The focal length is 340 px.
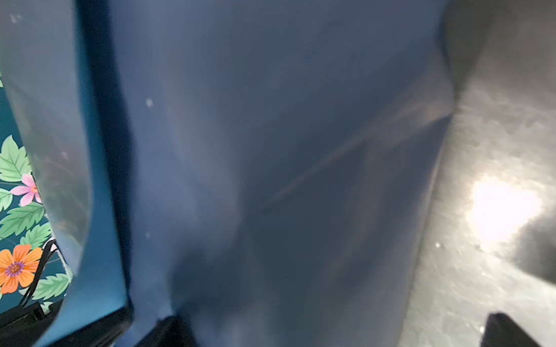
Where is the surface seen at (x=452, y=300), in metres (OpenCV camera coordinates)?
(0.065, 0.044, 0.122)

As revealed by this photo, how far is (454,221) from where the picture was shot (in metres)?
0.108

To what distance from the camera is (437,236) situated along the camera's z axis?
0.116m

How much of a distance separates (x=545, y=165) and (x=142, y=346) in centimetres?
10.8

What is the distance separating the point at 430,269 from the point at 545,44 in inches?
3.25

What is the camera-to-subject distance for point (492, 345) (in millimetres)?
90

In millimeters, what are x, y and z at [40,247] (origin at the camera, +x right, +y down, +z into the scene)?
(-448, 128, 760)

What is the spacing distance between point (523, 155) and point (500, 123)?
0.40 inches

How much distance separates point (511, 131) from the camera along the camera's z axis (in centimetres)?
8.5

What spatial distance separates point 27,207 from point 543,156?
2.706 ft

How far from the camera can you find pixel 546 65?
73 millimetres

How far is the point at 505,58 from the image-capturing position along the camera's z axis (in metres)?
0.079

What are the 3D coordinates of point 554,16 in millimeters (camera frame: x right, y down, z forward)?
(66, -35, 68)

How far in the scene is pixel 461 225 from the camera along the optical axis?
0.107 metres

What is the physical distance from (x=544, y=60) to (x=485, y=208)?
45 mm

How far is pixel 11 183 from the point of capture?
687mm

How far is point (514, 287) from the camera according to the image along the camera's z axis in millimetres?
102

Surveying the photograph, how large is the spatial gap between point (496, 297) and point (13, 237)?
0.826 metres
